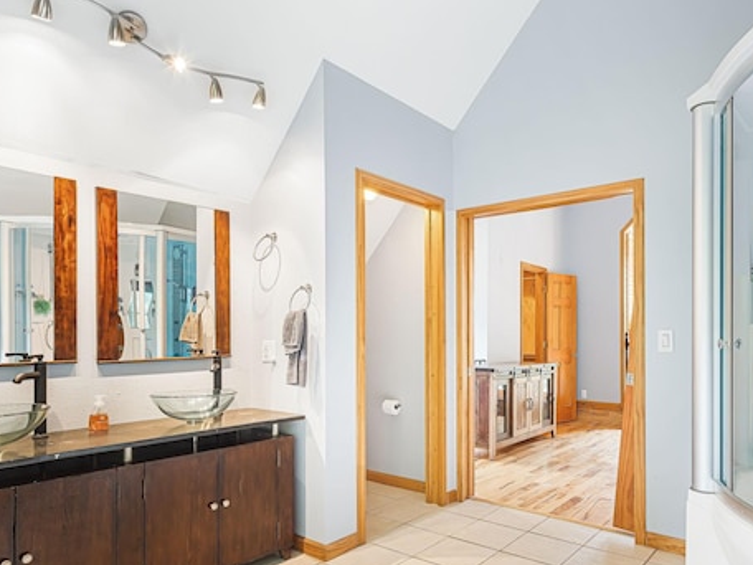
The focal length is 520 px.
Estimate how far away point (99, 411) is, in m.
2.385
